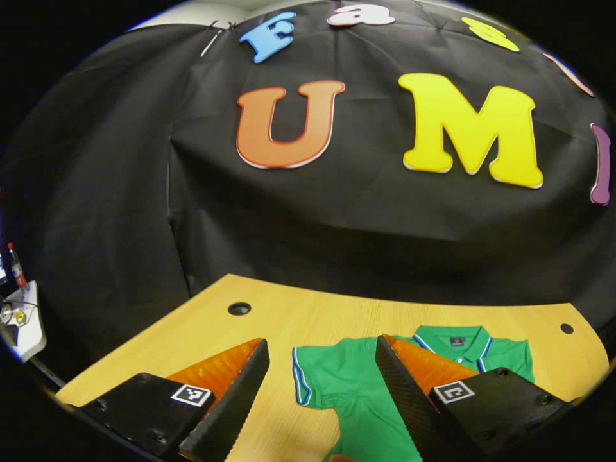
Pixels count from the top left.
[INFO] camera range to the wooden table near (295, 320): 16 inches
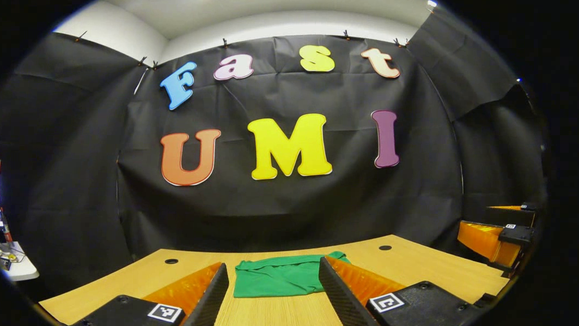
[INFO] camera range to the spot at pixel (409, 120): 28 inches
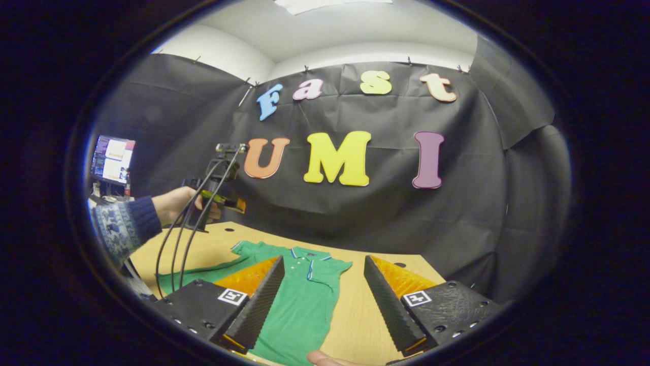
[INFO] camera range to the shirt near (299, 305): 12 inches
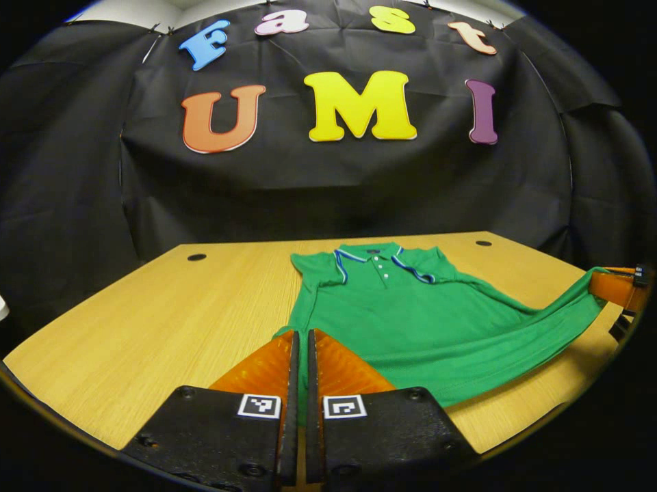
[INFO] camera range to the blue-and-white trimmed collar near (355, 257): 20 inches
